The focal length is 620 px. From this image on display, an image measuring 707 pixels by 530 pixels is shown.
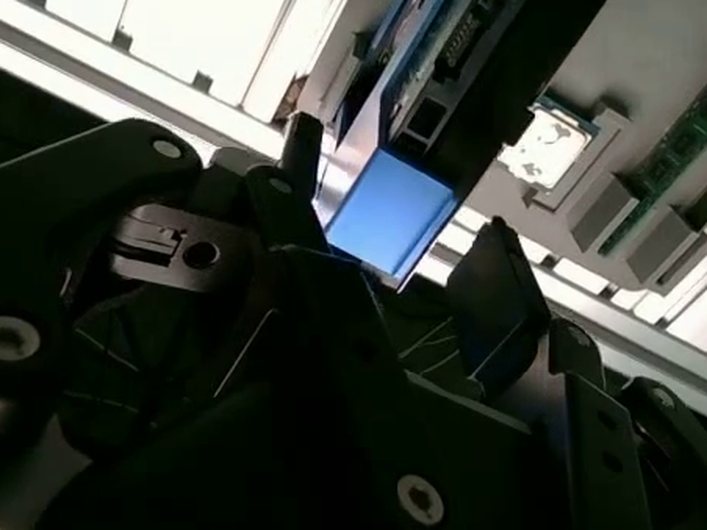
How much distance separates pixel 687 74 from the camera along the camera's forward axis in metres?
0.27

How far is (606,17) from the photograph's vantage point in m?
0.26

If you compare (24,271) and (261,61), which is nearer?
(24,271)

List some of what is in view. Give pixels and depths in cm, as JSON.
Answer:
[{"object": "disk", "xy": [551, 14], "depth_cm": 11.9}]

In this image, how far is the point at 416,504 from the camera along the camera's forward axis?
65 mm

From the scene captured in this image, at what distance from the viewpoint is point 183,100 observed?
0.29 metres

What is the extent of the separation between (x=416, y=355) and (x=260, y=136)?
48.37 inches

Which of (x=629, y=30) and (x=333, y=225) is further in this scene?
(x=629, y=30)

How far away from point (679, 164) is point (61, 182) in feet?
0.86

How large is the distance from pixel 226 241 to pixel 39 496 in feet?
0.17

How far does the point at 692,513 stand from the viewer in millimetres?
99

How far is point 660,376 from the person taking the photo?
37.2 cm

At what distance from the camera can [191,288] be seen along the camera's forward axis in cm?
10.4

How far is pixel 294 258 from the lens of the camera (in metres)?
0.09

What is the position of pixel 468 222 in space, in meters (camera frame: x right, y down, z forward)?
(0.060, -0.022, 0.323)

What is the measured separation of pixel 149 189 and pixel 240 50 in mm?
205

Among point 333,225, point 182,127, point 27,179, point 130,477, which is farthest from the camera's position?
point 182,127

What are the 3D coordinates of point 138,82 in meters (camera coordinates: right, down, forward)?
(-0.102, -0.087, 0.288)
